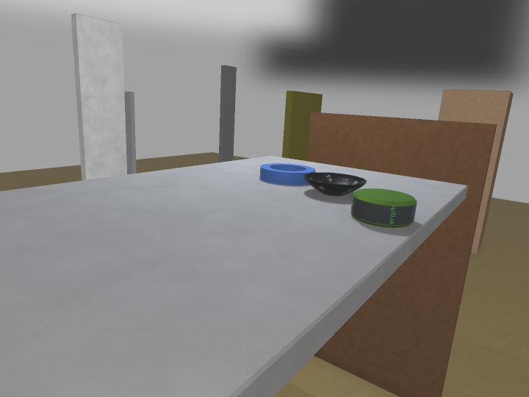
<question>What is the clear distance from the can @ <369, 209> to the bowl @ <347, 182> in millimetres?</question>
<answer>53 mm</answer>
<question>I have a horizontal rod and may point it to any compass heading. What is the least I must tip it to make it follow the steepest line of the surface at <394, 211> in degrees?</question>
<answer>90°</answer>
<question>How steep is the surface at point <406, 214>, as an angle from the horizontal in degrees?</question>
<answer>90°</answer>
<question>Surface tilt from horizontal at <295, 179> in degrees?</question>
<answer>90°</answer>
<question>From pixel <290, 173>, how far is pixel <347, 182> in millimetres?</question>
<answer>106 mm</answer>
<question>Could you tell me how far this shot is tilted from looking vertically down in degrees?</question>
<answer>76°</answer>
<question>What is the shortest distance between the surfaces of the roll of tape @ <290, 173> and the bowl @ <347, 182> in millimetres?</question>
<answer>20 mm</answer>
